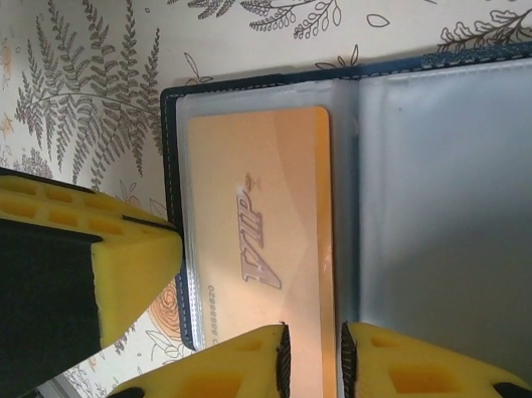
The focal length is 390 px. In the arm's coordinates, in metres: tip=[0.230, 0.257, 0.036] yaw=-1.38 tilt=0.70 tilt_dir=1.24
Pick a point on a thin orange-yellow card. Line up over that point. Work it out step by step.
Thin orange-yellow card: pixel (260, 164)
Where the gripper would land: (341, 324)
Offset right in the picture ≈ -0.025 m
Offset up in the picture ≈ 0.041 m
Picture right, in the arm's axes = (cos(yaw), sin(yaw)) = (cos(-1.38), sin(-1.38)) = (0.190, -0.982)
Picture up, in the arm's axes = (-sin(yaw), cos(yaw)) = (0.982, 0.190)
Move = offset right * picture right + offset up * picture up = -0.025 * (0.190, -0.982) + 0.041 * (0.982, 0.190) = (0.036, 0.032) m
Goal = tip + move = (0.230, 0.257) + (0.036, 0.032) = (0.266, 0.289) m
Distance to move = sqrt(0.036^2 + 0.032^2) = 0.048 m
Already lined up (within 0.02 m)? 0.048 >= 0.02, so no
